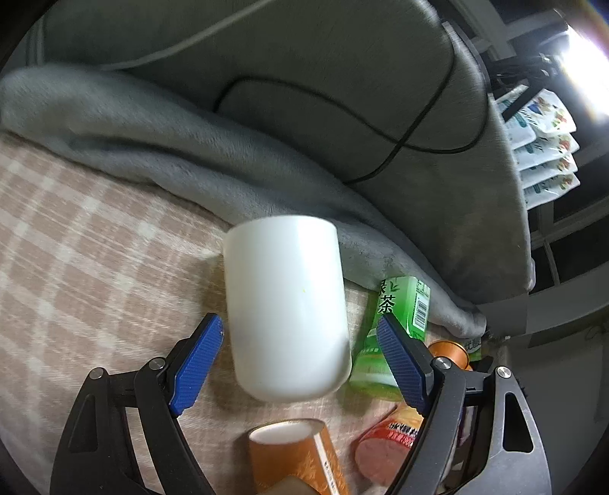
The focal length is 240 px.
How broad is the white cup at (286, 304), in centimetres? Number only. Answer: 6.2
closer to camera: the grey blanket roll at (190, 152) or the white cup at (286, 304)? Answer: white cup
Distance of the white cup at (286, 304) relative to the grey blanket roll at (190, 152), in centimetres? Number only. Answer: 10.8
